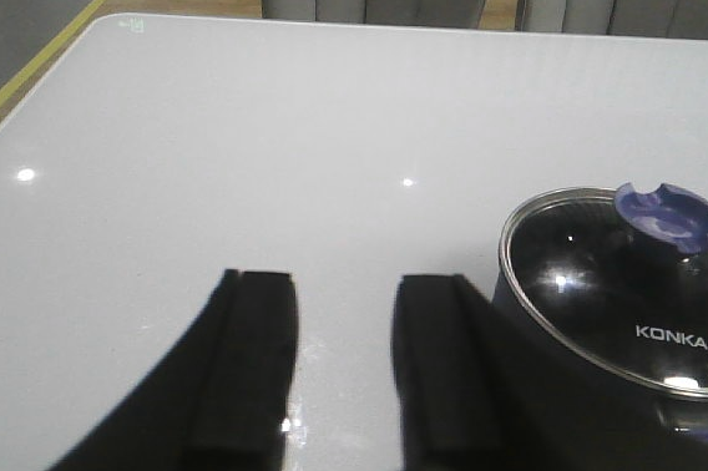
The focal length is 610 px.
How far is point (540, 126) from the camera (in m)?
0.689
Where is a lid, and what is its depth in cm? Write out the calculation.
Pixel: (630, 277)
Edges: (622, 187), (622, 375)
Apparent size = 375 - 187 = 188 px
True size ≈ 10.9 cm
Distance = focal length · true size / apparent size = 610 · 10.9 / 188 = 35.4 cm
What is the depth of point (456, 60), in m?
0.819
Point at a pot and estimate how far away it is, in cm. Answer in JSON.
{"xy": [618, 337], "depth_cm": 32.8}
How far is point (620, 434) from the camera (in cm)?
7.6
